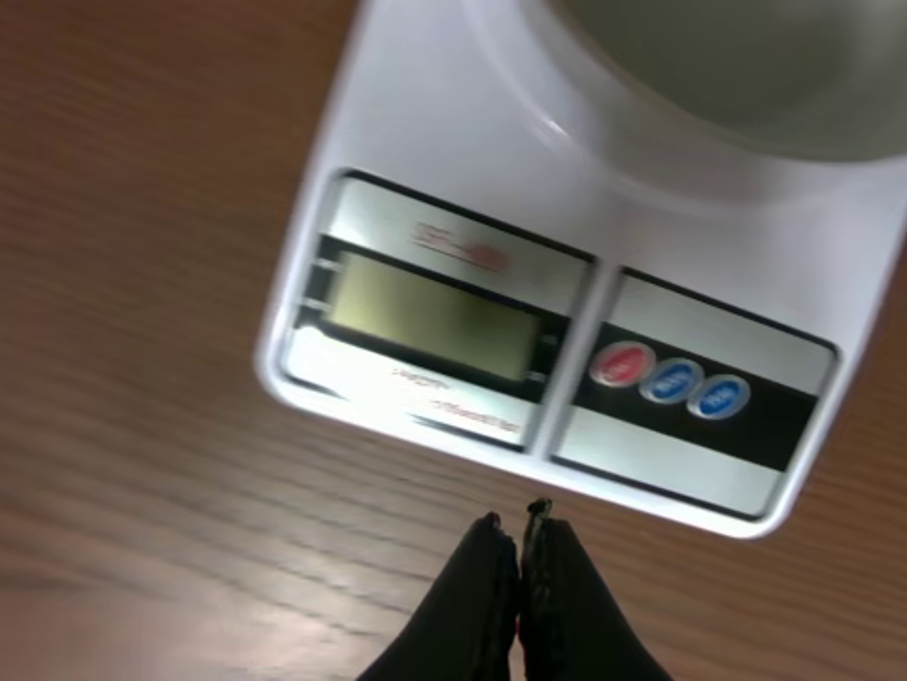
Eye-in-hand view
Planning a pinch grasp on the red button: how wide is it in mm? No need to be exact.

around 14 mm

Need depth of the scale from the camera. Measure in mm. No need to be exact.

around 158 mm

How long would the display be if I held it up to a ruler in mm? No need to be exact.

around 52 mm

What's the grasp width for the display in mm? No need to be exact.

around 18 mm

